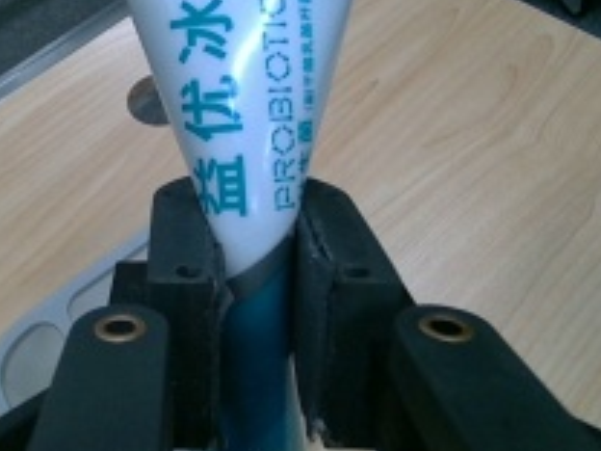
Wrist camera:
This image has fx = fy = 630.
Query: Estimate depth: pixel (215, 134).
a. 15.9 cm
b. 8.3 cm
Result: b
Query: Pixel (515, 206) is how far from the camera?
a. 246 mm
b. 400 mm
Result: b
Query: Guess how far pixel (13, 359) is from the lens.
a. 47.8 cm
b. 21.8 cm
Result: b
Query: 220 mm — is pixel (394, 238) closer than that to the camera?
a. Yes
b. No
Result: b
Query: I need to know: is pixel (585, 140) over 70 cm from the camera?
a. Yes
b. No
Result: b
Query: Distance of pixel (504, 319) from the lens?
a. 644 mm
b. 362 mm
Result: b
